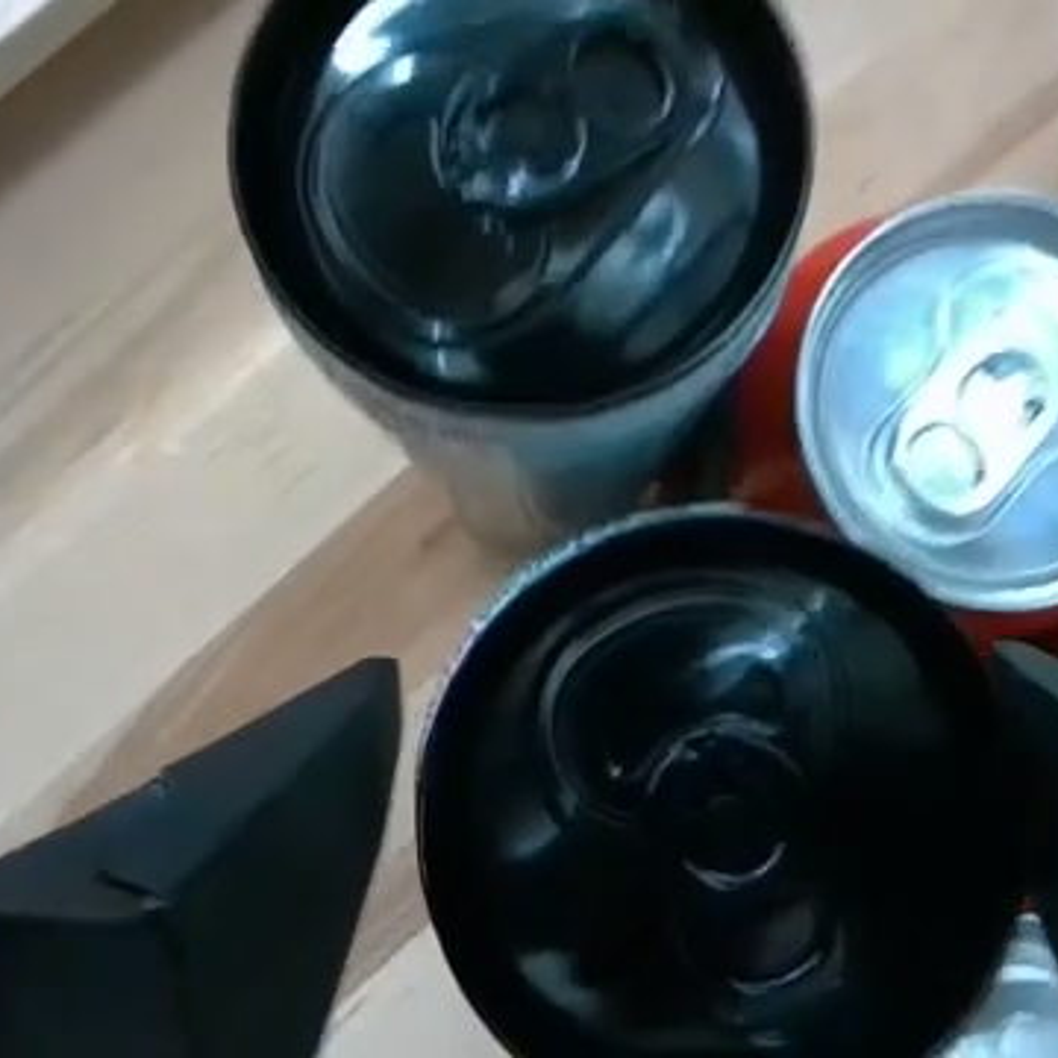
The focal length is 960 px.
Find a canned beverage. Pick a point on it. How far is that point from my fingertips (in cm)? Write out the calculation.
Where the fingertips would meet: pixel (673, 703), depth ≈ 11.0 cm
Canned beverage: pixel (524, 166), depth ≈ 8.9 cm
Forward = object depth − fingertip depth = 8.9 − 11.0 = -2.1 cm
Right of the fingertips ≈ -1.6 cm
Down from the fingertips ≈ -5.4 cm
Distance = √(forward² + right² + down²) = √((-2.1)² + (-1.6)² + (-5.4)²) = 6.0 cm
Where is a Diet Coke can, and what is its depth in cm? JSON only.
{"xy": [1000, 421], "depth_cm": 12.1}
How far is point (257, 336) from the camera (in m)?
0.244
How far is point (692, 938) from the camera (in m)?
0.084
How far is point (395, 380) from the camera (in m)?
0.087
